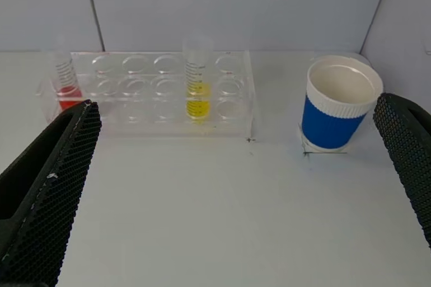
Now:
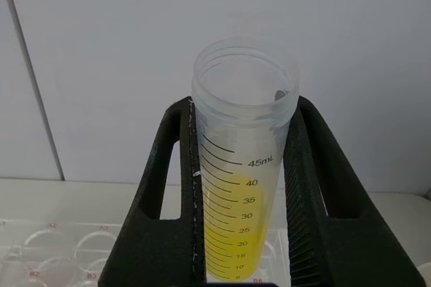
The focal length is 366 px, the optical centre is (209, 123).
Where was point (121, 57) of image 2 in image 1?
out of view
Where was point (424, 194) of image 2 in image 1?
[357, 52]
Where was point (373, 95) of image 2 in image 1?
out of view
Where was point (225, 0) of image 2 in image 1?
out of view
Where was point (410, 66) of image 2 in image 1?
out of view
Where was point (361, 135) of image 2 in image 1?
out of view
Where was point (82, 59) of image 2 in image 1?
out of view
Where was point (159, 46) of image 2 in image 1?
out of view
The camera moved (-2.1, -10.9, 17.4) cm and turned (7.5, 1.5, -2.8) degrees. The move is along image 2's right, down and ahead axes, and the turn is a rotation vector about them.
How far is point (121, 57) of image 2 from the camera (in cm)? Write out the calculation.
Same point in image 1: out of view, so can't triangulate
Estimated depth ≈ 29.0 cm
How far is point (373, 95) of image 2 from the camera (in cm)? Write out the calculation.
Same point in image 1: out of view, so can't triangulate
Estimated depth ≈ 31.7 cm
